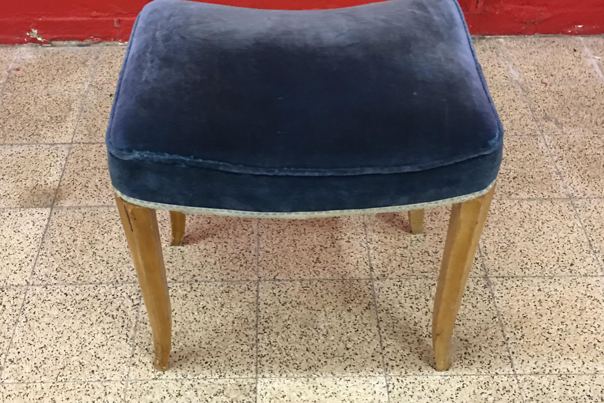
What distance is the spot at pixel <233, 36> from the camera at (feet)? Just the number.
4.6

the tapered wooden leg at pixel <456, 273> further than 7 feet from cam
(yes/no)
No

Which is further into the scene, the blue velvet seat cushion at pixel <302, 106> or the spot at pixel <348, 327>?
spot at pixel <348, 327>

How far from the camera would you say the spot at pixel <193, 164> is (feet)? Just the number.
4.2

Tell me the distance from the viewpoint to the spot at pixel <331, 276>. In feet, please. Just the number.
5.6

